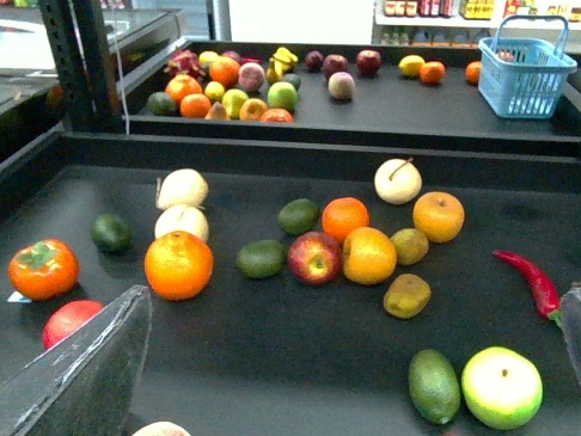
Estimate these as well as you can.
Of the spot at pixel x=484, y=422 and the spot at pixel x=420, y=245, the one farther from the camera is the spot at pixel x=420, y=245.
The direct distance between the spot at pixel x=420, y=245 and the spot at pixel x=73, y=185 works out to 71.9 centimeters.
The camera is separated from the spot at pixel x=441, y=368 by 54.7 centimeters.
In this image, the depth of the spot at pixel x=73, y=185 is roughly 101.4 centimeters.
